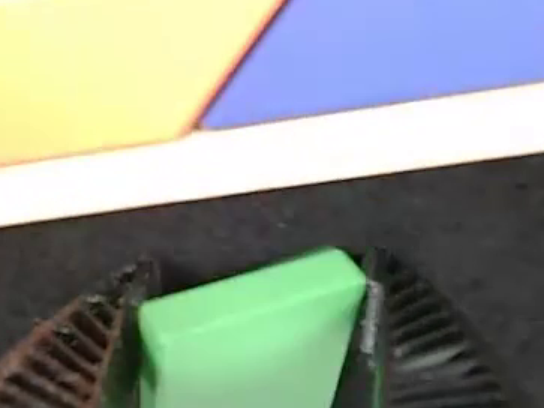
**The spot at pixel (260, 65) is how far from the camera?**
101 millimeters.

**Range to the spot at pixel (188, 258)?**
124 millimeters.

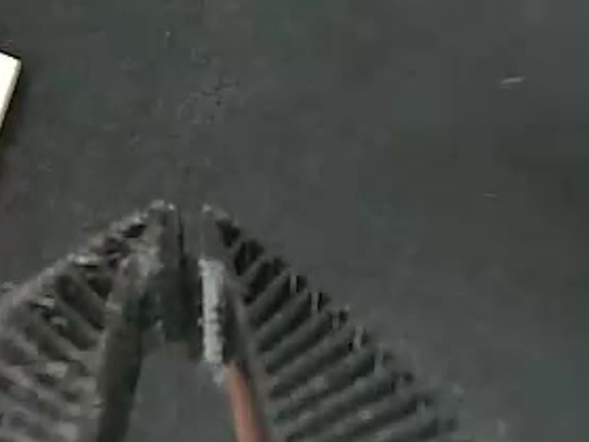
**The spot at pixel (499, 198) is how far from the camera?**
270 millimeters.

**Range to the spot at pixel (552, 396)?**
279 millimeters.

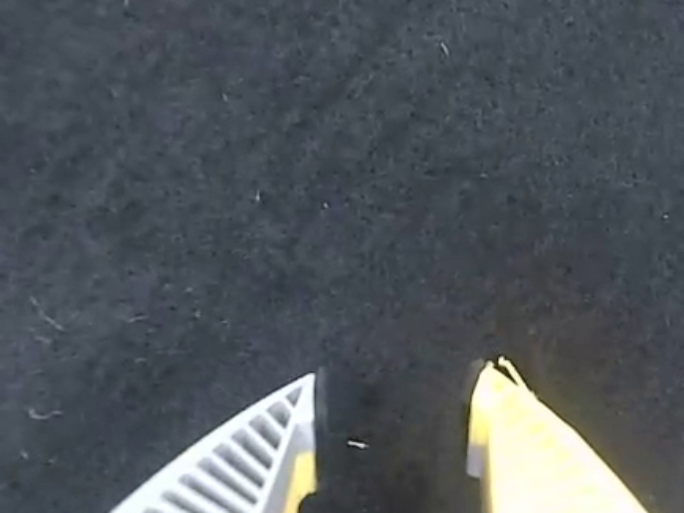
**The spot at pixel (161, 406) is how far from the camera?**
142 millimeters.

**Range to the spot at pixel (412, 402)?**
156 millimeters.

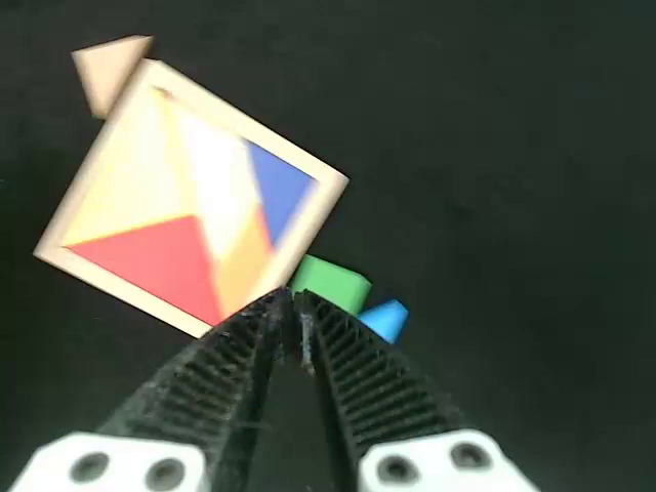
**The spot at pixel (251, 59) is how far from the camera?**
265 millimeters.

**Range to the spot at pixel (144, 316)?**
266 millimeters.

